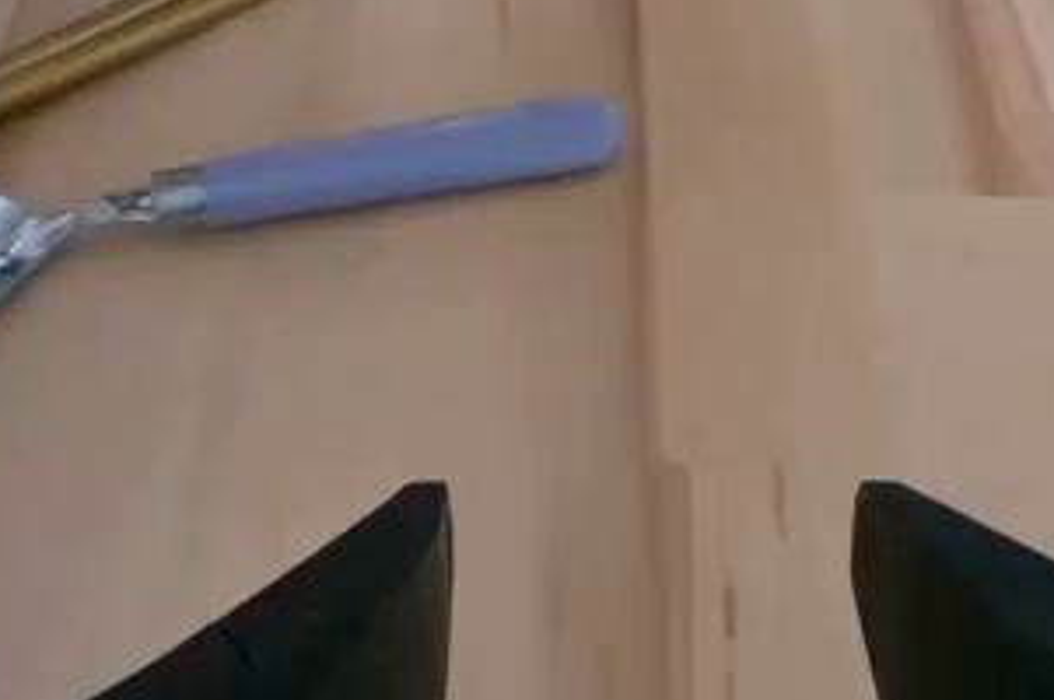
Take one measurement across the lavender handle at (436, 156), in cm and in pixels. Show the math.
Actual span ≈ 8.4 cm
Edges: (204, 195), (622, 125)
Span in pixels = √((622 − 204)² + (195 − 125)²) = 424 px
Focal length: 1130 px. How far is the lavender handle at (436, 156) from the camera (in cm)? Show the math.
Depth = focal length × actual span ÷ span in pixels = 1130 × 8.4 ÷ 424 = 22.4 cm
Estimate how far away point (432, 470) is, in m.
0.195
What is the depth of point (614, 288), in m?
0.219
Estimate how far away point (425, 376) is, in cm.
20.6
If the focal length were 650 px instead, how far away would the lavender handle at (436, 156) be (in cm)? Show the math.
Depth = focal length × actual span ÷ span in pixels = 650 × 8.4 ÷ 424 = 12.9 cm
